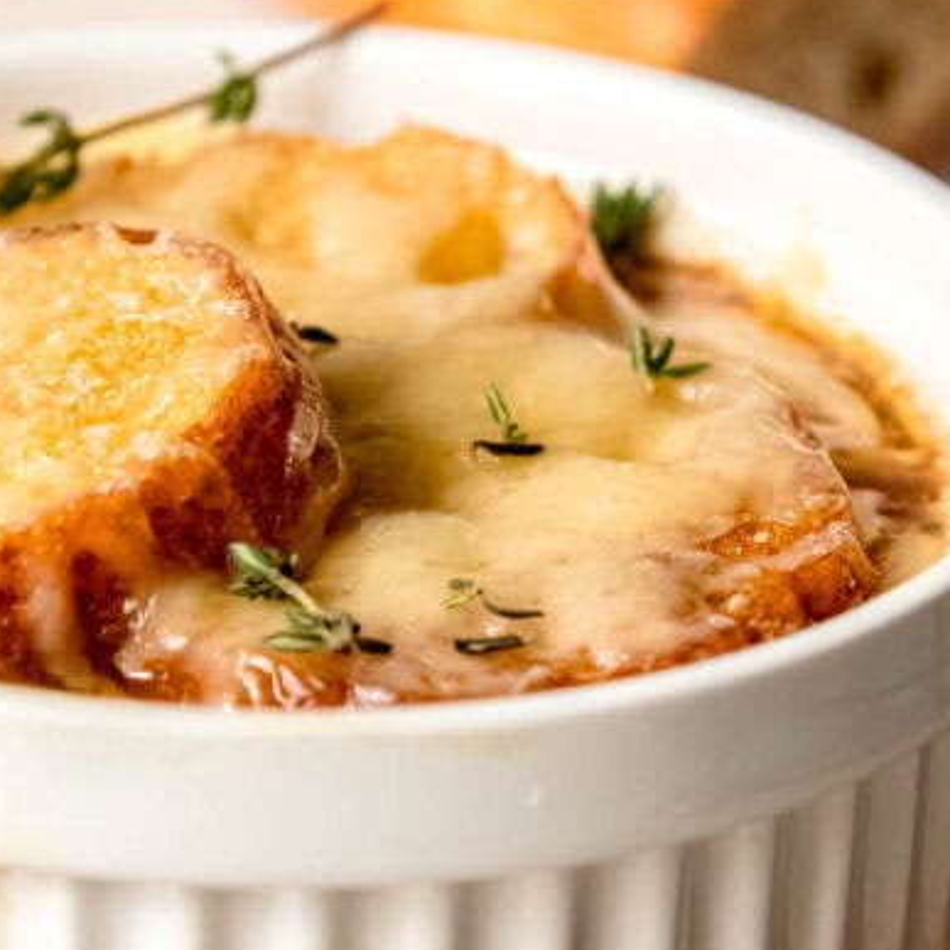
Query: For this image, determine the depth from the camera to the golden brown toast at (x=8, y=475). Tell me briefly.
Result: Around 33.8cm.
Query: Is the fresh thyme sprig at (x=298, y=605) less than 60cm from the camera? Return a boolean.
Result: True
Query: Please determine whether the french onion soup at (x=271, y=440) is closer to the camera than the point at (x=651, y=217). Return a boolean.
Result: True
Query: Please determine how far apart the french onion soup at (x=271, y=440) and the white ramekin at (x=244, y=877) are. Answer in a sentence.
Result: That's roughly 3.3cm.
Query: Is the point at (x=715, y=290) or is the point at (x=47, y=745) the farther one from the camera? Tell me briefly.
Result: Farther: the point at (x=715, y=290)
